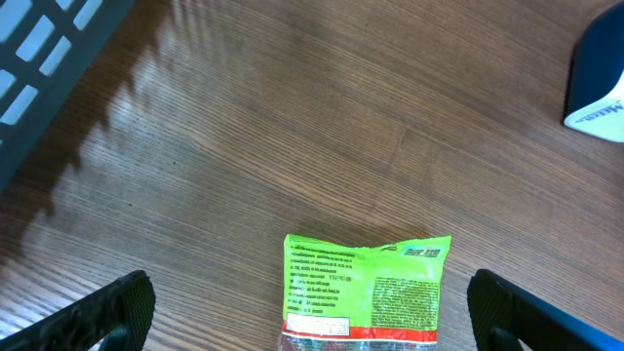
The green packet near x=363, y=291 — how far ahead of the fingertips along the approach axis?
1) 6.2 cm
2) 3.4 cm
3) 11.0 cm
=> 3)
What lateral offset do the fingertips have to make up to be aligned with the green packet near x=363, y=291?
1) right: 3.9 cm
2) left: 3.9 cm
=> 1)
